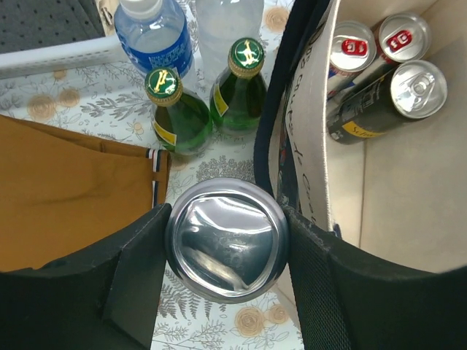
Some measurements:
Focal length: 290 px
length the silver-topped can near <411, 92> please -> 6 inches.
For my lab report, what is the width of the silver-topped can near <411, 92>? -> 2 inches.
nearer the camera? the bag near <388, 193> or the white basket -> The white basket.
